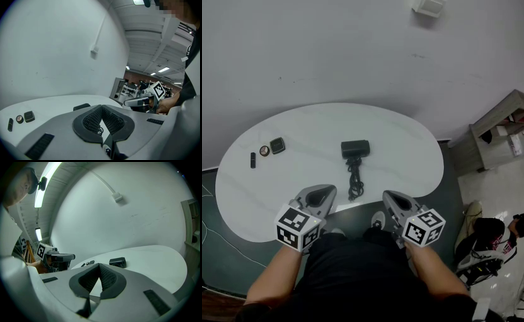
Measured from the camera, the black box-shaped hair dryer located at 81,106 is 31.8 cm away.
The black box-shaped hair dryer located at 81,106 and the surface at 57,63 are 40.7 cm apart.
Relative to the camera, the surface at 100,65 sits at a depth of 78.1 cm.
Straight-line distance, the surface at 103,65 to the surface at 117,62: 59.3 cm.
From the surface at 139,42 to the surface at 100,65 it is 210.2 cm.
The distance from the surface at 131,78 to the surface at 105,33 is 587.3 cm.
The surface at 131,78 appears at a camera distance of 529.7 cm.
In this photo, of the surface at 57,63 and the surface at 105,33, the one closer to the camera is the surface at 57,63.
